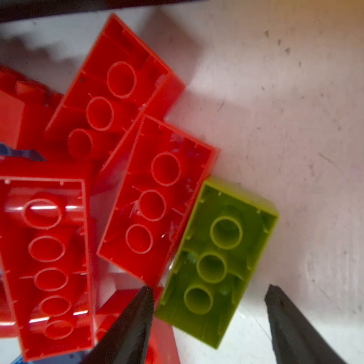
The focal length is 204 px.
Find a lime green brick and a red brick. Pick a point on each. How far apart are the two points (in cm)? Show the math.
Lime green brick: at (218, 261), depth ≈ 9.6 cm
Red brick: at (157, 195), depth ≈ 9.5 cm
Gap in the image plane ≈ 4.1 cm
Depth gap = 9.6 − 9.5 = 0.1 cm
Total distance = √(gap in the image plane² + depth gap²) = √(4.1² + 0.1²) = 4.1 cm
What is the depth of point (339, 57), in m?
0.09
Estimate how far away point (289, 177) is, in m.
0.10
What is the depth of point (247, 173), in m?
0.10
